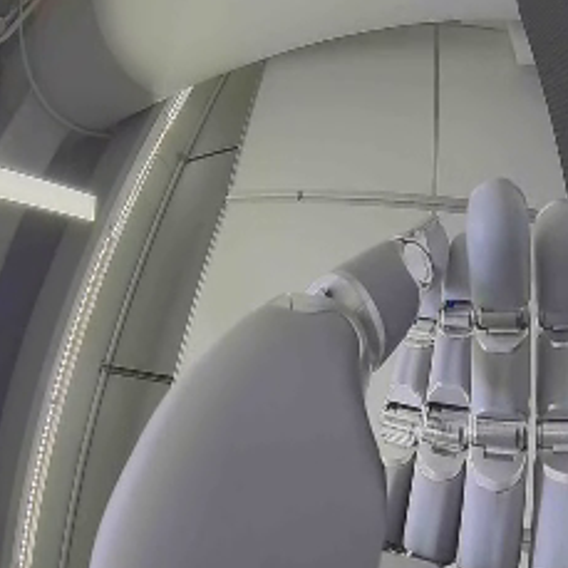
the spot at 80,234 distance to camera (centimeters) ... 162.0
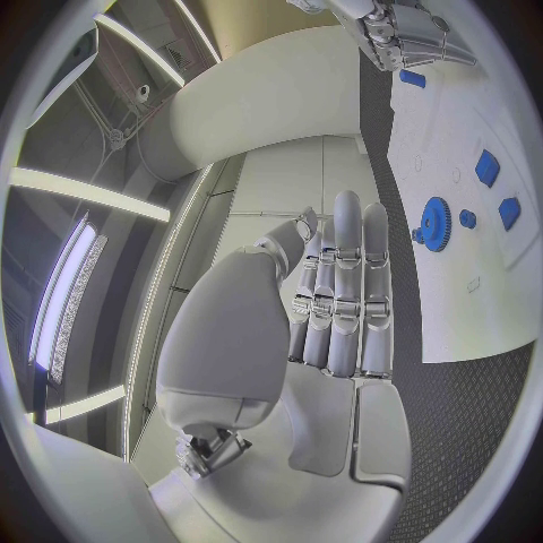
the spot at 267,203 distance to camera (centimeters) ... 148.5
